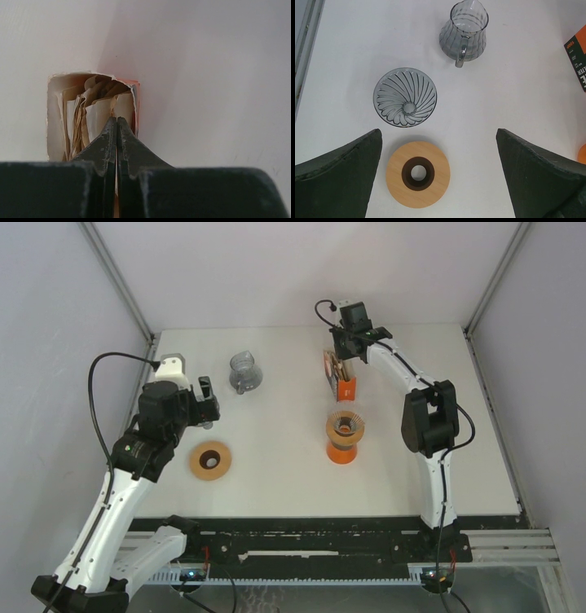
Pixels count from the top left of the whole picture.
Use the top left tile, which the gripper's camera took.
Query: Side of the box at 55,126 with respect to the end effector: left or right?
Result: left
